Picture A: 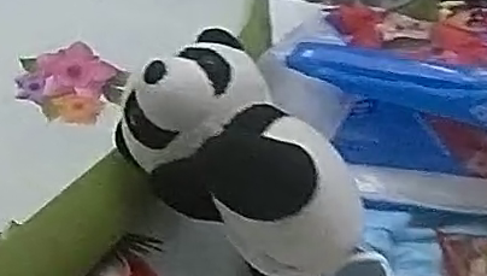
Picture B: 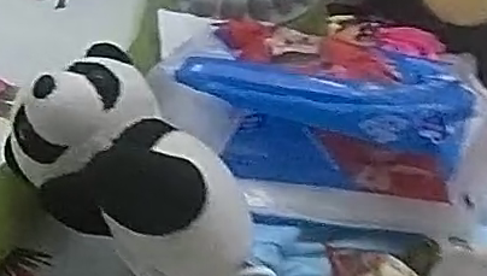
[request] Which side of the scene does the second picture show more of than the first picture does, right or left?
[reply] right
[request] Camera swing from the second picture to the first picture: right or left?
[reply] left
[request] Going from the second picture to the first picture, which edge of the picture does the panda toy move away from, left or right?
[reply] left
